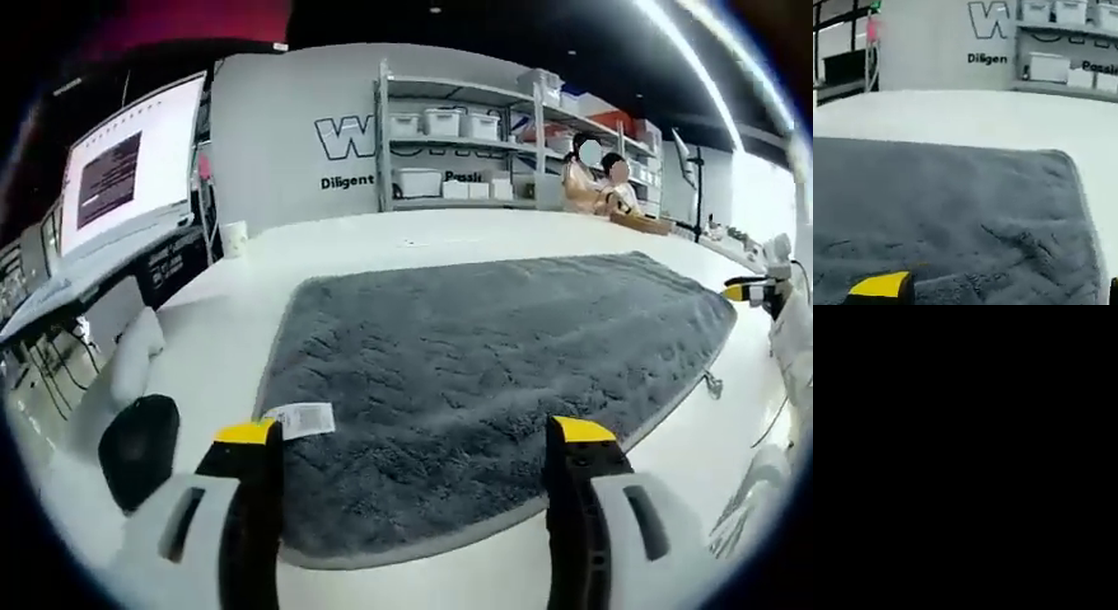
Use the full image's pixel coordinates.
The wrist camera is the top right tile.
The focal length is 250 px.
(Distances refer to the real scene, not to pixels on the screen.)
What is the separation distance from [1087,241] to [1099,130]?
0.414 metres

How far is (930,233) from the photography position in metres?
0.199

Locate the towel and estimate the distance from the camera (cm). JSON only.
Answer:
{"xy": [909, 226], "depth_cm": 20.8}

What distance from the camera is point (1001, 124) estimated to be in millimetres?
530

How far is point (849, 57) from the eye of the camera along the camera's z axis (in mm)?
3294

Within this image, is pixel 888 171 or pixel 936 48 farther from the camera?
pixel 936 48

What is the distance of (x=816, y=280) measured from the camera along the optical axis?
0.143 metres

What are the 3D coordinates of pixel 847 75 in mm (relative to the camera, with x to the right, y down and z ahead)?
(-1858, -1181, 3361)

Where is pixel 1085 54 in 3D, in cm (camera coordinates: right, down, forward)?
(128.7, -112.0, 232.4)

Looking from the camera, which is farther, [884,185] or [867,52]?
[867,52]

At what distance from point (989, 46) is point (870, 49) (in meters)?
1.440

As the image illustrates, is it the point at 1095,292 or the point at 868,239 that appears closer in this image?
the point at 1095,292

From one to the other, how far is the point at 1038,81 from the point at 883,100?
1.676 m

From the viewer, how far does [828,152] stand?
0.394 metres

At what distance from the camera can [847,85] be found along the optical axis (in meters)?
2.589

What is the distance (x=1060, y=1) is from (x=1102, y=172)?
2.016 m

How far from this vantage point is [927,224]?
0.211 meters

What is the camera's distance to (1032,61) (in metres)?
2.186
